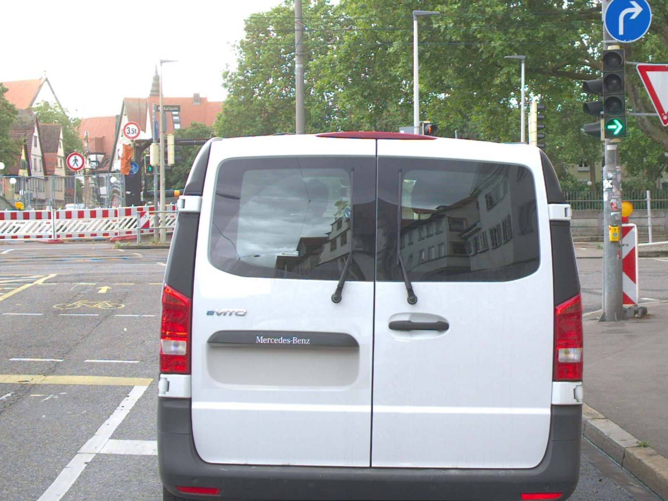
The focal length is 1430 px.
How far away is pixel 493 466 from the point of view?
5848 mm

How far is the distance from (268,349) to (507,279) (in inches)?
40.0

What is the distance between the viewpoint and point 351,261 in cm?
585

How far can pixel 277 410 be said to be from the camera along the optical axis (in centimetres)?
582

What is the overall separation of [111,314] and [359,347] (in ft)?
42.2

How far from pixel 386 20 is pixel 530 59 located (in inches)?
198

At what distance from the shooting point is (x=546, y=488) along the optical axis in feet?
19.0

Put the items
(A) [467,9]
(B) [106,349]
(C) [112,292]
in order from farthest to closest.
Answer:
(A) [467,9] > (C) [112,292] > (B) [106,349]

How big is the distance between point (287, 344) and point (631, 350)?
9.42 meters

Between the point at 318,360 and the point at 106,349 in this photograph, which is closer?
the point at 318,360

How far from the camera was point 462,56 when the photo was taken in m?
47.9

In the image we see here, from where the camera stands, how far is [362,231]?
18.9 feet

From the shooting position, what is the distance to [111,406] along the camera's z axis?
35.4 ft

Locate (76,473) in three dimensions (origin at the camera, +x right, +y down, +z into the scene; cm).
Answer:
(-149, 128, 828)

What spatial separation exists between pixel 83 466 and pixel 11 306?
36.1ft

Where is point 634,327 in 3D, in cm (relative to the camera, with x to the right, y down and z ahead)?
(359, 91, 1706)

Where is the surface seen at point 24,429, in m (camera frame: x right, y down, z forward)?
(-2.12, 1.22, 9.82)

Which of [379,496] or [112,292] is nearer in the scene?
[379,496]

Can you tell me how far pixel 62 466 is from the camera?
27.7 ft

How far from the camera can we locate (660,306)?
2054 cm

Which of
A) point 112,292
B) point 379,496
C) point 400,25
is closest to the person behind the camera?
point 379,496

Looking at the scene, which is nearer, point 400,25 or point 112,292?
point 112,292

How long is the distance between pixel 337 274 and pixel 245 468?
868 mm
